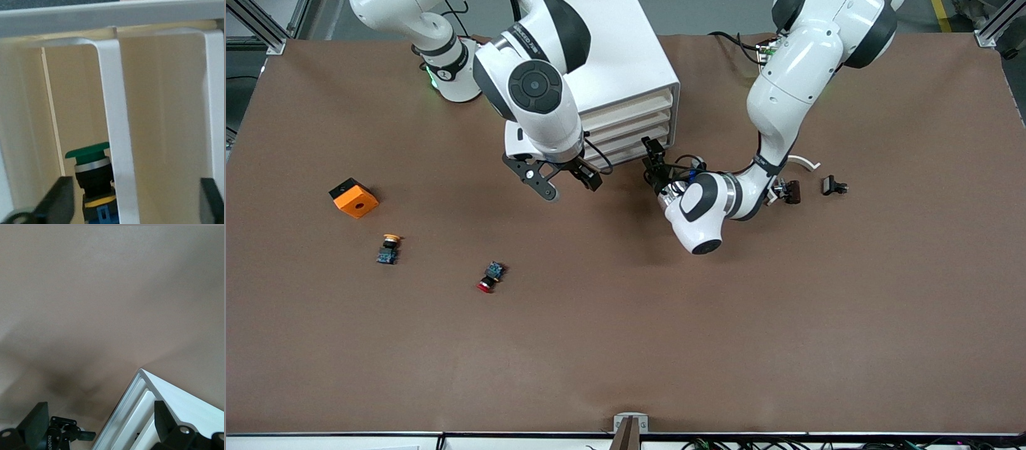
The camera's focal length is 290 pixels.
depth at the spot at (213, 93):
181 mm.
farther from lens, the button at (93, 185) or the spot at (46, 21):
The button at (93, 185).
distance from camera to the spot at (210, 100):
184 mm.
depth at the spot at (133, 188):
183 mm.
deeper object, the spot at (102, 208) vs the spot at (205, 57):
The spot at (102, 208).
the spot at (14, 82) camera depth:
203 mm.
distance between the spot at (14, 82) and the button at (93, 185):
94 mm.
